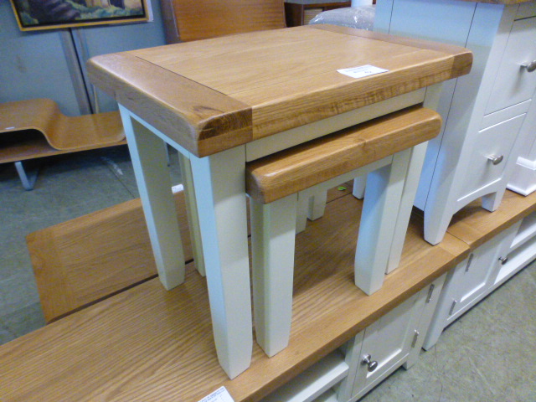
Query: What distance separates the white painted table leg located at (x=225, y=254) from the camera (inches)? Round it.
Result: 33 inches
